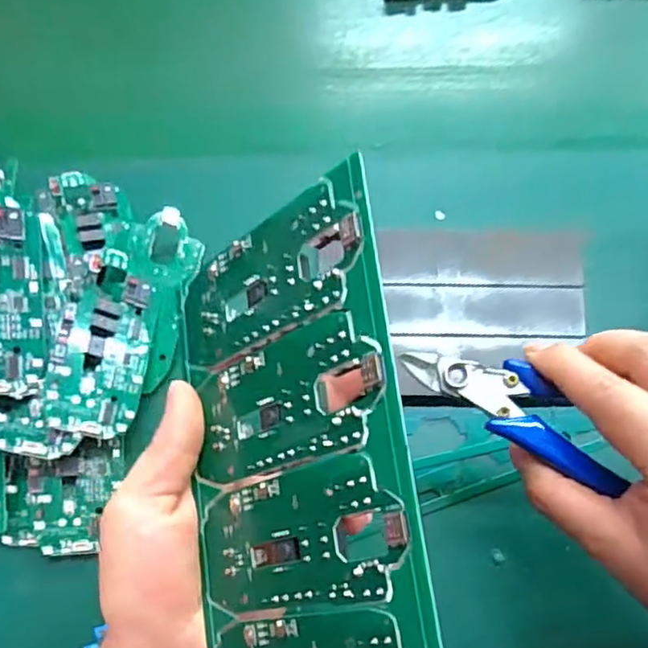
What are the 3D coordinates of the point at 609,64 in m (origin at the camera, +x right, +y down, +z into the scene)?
(0.181, -0.157, 0.425)

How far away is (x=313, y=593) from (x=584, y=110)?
14.11 inches

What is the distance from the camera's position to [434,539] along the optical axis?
31.4cm

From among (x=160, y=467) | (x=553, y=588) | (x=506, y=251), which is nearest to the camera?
(x=160, y=467)

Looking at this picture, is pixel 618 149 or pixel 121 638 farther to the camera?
pixel 618 149

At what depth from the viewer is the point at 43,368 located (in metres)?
0.312

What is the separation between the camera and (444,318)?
1.145ft

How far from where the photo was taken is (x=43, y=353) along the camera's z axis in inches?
12.35

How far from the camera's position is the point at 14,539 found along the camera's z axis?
31.1 cm

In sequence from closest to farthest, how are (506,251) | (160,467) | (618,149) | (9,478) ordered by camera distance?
(160,467)
(9,478)
(506,251)
(618,149)

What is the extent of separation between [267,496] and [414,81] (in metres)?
0.315

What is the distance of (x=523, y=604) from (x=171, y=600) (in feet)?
0.601

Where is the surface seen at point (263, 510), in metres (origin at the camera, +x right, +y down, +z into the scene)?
(-0.022, 0.068, 0.215)

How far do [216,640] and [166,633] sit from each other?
0.019 m

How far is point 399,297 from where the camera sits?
0.353 m

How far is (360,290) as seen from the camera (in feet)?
0.672

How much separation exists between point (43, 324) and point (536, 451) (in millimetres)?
240

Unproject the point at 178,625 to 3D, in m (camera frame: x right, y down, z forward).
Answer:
(-0.055, 0.115, 0.220)

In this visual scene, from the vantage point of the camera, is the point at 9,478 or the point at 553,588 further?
the point at 9,478

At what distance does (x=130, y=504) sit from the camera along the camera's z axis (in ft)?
0.737

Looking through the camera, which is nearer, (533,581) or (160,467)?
(160,467)

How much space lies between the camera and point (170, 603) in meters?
0.218
